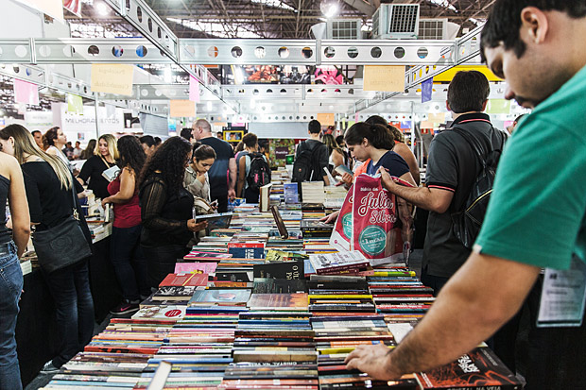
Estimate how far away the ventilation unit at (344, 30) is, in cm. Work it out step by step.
Edges: (326, 29), (361, 29)
True size ~ 34.0 cm
Size in pixels = 361 - 326 = 35 px
Focal length ~ 390 px
Depth = focal length * true size / size in pixels = 390 * 34.0 / 35 = 378.9 cm
